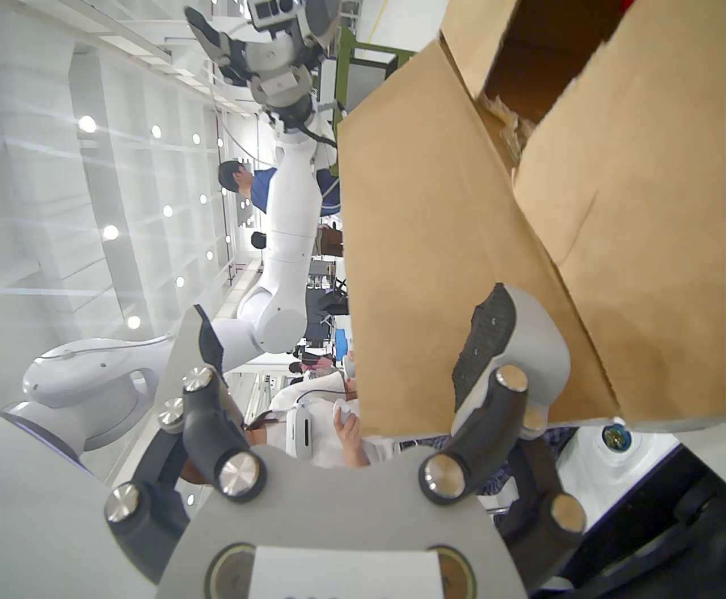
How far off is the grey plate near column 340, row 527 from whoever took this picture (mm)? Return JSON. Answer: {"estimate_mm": 50}
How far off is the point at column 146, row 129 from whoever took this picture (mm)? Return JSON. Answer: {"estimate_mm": 4440}
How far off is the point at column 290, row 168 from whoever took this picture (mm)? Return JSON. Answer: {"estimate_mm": 404}
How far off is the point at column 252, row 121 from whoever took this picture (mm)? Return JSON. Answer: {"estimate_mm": 6041}
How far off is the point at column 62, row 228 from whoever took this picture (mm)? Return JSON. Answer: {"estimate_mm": 3479}
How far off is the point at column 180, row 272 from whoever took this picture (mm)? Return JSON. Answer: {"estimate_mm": 5495}
